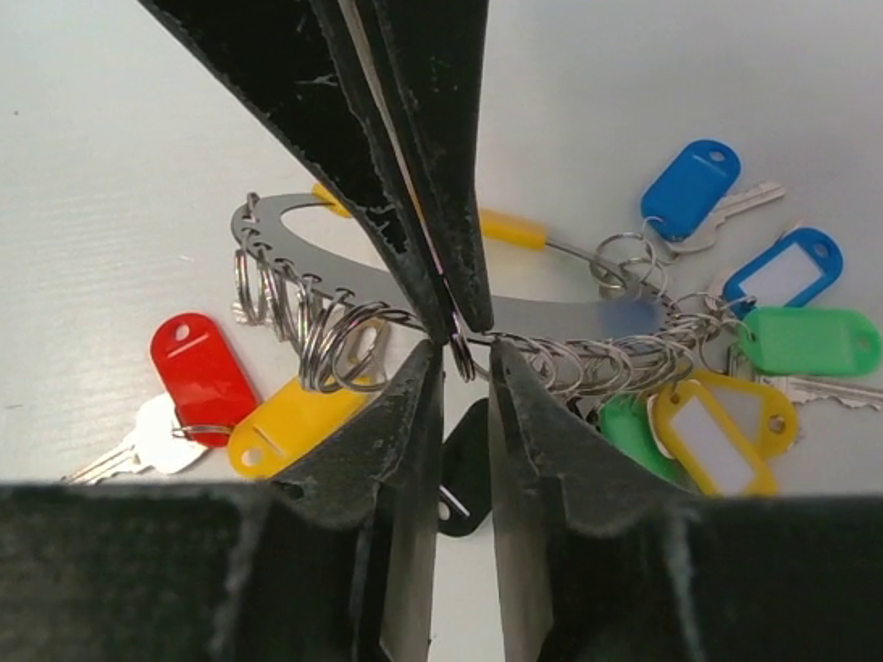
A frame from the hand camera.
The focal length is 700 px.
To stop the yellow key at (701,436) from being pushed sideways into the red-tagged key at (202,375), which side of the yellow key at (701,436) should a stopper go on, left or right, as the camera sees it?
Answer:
left
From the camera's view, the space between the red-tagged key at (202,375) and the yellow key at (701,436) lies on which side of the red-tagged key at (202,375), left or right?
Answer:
right
